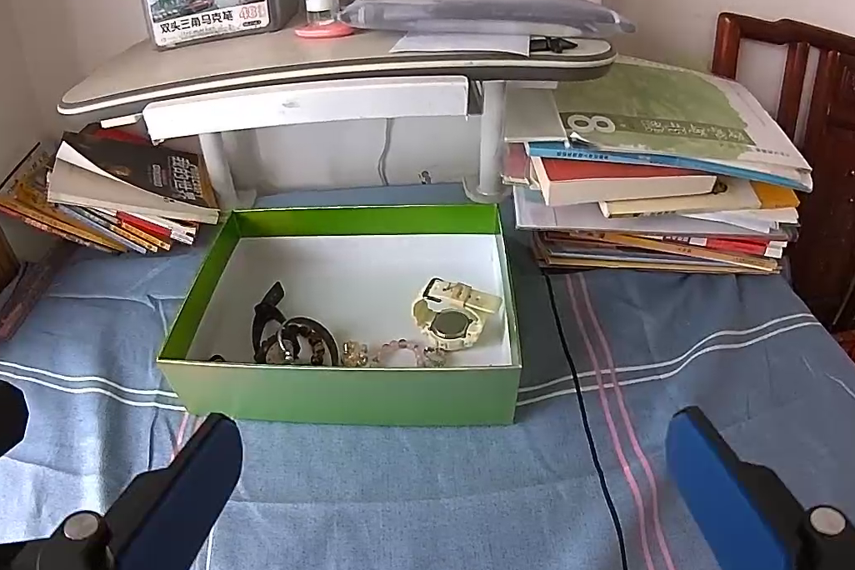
**Question:** How far off is the cream-strapped watch from whoever took this picture?
**Answer:** around 46.2 centimetres

**Question:** How wide is the cream-strapped watch, so I know how far to open the claw?
**Answer:** around 6.5 centimetres

**Question:** What's the distance from my viewpoint to the green box?
**Answer:** around 52.5 centimetres

